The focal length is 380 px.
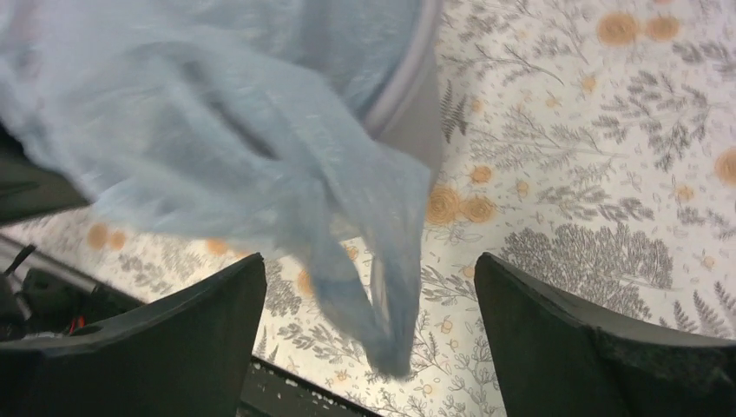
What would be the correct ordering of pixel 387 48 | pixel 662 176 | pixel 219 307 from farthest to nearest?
1. pixel 662 176
2. pixel 387 48
3. pixel 219 307

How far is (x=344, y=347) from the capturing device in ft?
1.387

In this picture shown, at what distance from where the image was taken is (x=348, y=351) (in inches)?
16.57

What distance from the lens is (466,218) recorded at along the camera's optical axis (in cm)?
40.8

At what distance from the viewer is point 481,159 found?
0.414 m

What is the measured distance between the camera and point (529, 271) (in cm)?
38.2

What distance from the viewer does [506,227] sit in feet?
1.296

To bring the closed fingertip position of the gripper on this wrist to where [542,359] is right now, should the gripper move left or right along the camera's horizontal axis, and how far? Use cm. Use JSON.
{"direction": "right", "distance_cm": 4.2}

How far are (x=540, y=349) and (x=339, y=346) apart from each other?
14.25 inches

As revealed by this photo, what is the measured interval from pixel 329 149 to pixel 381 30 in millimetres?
58

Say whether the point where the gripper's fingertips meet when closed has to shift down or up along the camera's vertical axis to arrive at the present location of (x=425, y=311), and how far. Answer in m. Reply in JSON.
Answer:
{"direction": "down", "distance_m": 0.088}

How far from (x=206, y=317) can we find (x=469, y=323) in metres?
0.340

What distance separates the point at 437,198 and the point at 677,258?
0.233 metres

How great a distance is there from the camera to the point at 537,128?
0.402 metres

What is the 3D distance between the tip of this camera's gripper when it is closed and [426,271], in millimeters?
272

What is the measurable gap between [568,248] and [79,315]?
2.094 feet

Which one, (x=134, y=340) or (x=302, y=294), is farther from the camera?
(x=302, y=294)

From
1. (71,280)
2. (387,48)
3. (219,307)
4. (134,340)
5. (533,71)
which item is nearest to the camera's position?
(134,340)

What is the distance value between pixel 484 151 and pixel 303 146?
0.312 m

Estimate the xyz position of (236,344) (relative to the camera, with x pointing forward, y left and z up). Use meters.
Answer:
(0.116, 0.042, -0.041)

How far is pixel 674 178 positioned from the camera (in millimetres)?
358

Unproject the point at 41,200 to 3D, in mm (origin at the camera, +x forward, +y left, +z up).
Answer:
(270, 241, 9)

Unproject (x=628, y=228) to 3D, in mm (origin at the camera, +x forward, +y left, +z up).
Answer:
(363, -251, -16)

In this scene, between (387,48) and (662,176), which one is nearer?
(387,48)

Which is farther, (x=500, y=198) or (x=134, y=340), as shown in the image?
(x=500, y=198)

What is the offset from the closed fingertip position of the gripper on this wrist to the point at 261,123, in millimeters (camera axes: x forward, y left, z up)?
(-7, 41, 52)

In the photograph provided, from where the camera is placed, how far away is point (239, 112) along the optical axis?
14.1 cm
